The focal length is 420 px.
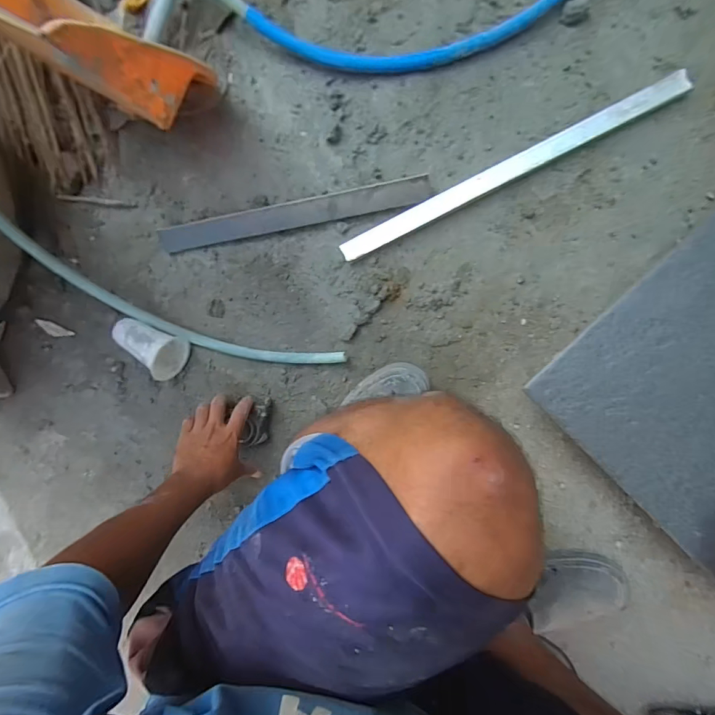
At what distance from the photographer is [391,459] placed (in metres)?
0.204

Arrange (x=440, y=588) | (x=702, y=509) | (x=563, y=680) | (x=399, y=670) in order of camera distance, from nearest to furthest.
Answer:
(x=440, y=588)
(x=399, y=670)
(x=563, y=680)
(x=702, y=509)

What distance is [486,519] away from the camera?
182 millimetres

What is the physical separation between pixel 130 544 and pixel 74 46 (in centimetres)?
47.5

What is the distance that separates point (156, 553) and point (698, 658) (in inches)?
29.01

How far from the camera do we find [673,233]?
0.579m

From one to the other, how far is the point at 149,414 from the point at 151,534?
276mm

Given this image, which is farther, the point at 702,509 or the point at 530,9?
the point at 530,9

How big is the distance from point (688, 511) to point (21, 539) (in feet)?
3.244

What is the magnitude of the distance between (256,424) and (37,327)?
0.398 m

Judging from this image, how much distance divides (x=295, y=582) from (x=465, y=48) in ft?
2.189

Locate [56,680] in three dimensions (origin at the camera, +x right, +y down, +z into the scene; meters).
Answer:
(-0.146, 0.157, 0.198)

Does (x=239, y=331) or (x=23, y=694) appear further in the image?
(x=239, y=331)

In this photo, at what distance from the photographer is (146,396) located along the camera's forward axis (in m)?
0.683

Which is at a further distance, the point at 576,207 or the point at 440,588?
the point at 576,207

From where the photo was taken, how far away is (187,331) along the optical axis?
65.5cm

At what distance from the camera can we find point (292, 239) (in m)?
0.649

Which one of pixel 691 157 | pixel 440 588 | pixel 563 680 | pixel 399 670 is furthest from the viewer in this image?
pixel 691 157

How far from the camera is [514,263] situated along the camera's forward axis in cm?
61.2

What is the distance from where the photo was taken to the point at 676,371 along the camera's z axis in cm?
48.7

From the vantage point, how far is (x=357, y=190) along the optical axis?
610 mm

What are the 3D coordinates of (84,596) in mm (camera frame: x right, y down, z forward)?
(-163, 144, 247)

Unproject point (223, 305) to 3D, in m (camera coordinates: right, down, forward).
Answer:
(-0.205, -0.077, 0.662)
